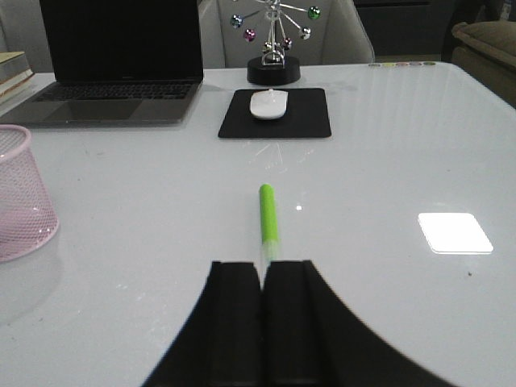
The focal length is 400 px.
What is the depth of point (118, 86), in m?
0.762
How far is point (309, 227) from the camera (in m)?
0.389
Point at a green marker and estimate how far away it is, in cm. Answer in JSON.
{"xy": [268, 207], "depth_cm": 40.5}
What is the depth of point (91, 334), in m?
0.295
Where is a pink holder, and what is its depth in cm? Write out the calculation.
Location: (29, 222)
Opposite edges: (29, 131), (29, 251)
Span in the image = 251 − 131 = 120 px
True span ≈ 11.2 cm
Depth = focal length × true span / span in the image = 400 × 11.2 / 120 = 37.3 cm
